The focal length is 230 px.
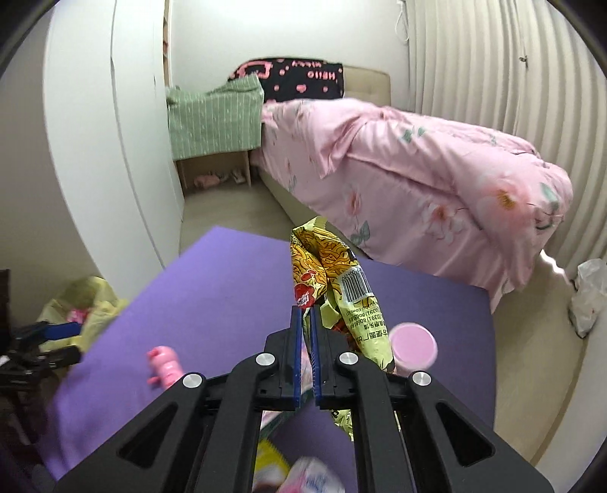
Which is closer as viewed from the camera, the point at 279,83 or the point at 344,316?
the point at 344,316

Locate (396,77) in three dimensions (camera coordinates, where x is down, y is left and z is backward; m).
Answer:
(-2.038, -1.064, -1.971)

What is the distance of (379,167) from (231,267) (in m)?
0.43

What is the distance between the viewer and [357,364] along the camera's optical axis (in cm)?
7.3

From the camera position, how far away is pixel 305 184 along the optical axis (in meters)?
1.00

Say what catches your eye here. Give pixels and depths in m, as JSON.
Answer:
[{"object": "crinkled yellow noodle wrapper", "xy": [334, 281], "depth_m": 0.136}]

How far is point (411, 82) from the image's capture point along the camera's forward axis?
1993mm

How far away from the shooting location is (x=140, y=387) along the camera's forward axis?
0.671ft

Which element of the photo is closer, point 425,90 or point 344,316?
point 344,316

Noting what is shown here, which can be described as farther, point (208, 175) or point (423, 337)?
point (208, 175)

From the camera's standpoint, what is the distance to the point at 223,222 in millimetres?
1471

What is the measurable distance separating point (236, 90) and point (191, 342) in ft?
6.04

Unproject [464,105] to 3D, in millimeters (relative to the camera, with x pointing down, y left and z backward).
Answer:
(-1486, -1595, -1551)

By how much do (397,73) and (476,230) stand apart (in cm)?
272.1

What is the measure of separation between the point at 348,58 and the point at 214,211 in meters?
1.99

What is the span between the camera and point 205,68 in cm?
138.8

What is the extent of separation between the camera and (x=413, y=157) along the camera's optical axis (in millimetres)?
430

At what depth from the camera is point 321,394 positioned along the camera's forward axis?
0.06 metres
